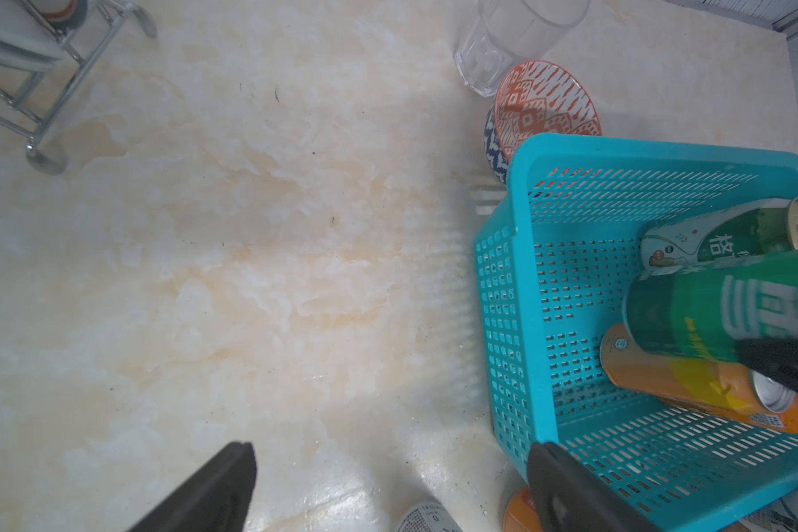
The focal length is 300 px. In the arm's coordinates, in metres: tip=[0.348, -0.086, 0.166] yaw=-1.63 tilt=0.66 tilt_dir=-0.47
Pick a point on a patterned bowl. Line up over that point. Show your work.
Patterned bowl: pixel (542, 102)
Where the gripper would land: (325, 371)
Gap right in the image ≈ 0.186 m
Gap up in the image ≈ 0.222 m
Image right, in the arm's axes = (cos(yaw), sin(yaw)) = (cos(-1.63), sin(-1.63)) = (-0.059, -0.998)
Image up, in the arm's axes = (-sin(yaw), cos(yaw)) = (0.998, -0.059)
Move = gap right × image right + gap up × image up = 0.186 × (-0.059, -0.998) + 0.222 × (0.998, -0.059) = (0.211, -0.199) m
New position = tip + move = (0.348, -0.086) + (0.211, -0.199) = (0.559, -0.285) m
Length of the move = √(0.211² + (-0.199)²) = 0.290 m
Lined up already (within 0.02 m)? 0.290 ≥ 0.02, so no
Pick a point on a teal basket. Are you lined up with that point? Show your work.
Teal basket: pixel (696, 468)
Where the gripper would land: (325, 371)
Gap right in the image ≈ 0.300 m
Gap up in the image ≈ -0.078 m
Image right, in the arm's axes = (cos(yaw), sin(yaw)) = (cos(-1.63), sin(-1.63)) = (-0.059, -0.998)
Image up, in the arm's axes = (-sin(yaw), cos(yaw)) = (0.998, -0.059)
Move = gap right × image right + gap up × image up = 0.300 × (-0.059, -0.998) + (-0.078) × (0.998, -0.059) = (-0.096, -0.295) m
New position = tip + move = (0.348, -0.086) + (-0.096, -0.295) = (0.252, -0.381) m
Length of the move = √((-0.096)² + (-0.295)²) = 0.310 m
Lined up (within 0.02 m)? 0.310 ≥ 0.02, so no
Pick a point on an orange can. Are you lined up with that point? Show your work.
Orange can: pixel (719, 389)
Where the gripper would land: (325, 371)
Gap right in the image ≈ 0.278 m
Gap up in the image ≈ -0.011 m
Image right, in the arm's axes = (cos(yaw), sin(yaw)) = (cos(-1.63), sin(-1.63)) = (-0.059, -0.998)
Image up, in the arm's axes = (-sin(yaw), cos(yaw)) = (0.998, -0.059)
Move = gap right × image right + gap up × image up = 0.278 × (-0.059, -0.998) + (-0.011) × (0.998, -0.059) = (-0.027, -0.277) m
New position = tip + move = (0.348, -0.086) + (-0.027, -0.277) = (0.321, -0.363) m
Length of the move = √((-0.027)² + (-0.277)²) = 0.278 m
Lined up (within 0.02 m)? 0.278 ≥ 0.02, so no
